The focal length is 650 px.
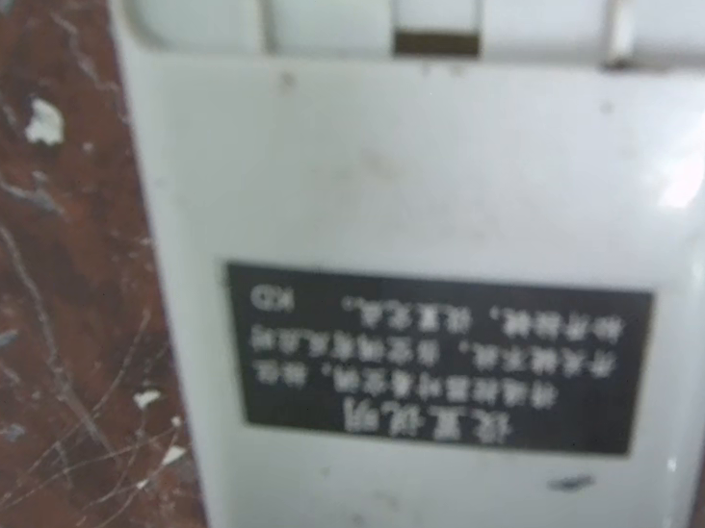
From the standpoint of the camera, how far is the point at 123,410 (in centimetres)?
11.3

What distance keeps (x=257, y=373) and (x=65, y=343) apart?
57 mm

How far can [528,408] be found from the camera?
0.192 feet

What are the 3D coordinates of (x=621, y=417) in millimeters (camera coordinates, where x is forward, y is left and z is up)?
(57, -25, -13)

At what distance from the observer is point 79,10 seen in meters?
0.078

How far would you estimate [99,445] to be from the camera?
119 millimetres

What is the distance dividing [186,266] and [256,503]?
2.6cm

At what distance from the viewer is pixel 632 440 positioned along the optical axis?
0.191 ft

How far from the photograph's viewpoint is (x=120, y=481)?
0.402 ft

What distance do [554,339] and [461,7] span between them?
2.7 cm

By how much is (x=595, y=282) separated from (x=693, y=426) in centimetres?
1.8

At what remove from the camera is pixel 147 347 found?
10.3 centimetres

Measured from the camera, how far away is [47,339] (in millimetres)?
109

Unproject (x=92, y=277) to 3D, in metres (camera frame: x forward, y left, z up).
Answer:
(0.099, 0.036, -0.001)

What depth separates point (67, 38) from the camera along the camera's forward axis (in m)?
0.080

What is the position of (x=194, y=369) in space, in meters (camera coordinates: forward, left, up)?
(0.066, 0.014, -0.009)
